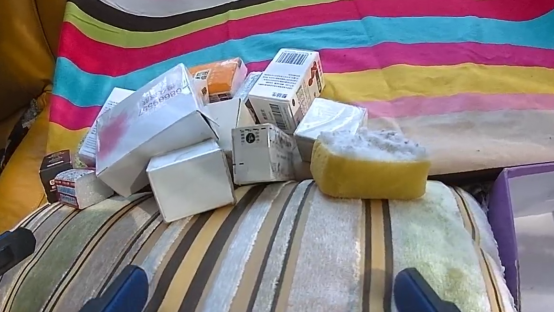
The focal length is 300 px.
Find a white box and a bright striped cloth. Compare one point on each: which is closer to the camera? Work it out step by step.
White box: at (190, 180), depth ~ 16.0 cm
Bright striped cloth: at (456, 20), depth ~ 27.9 cm
Comparison: 16.0 < 27.9
Closer to the camera: white box
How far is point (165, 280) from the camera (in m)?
0.122
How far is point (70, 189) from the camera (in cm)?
21.0
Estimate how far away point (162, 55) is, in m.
0.406
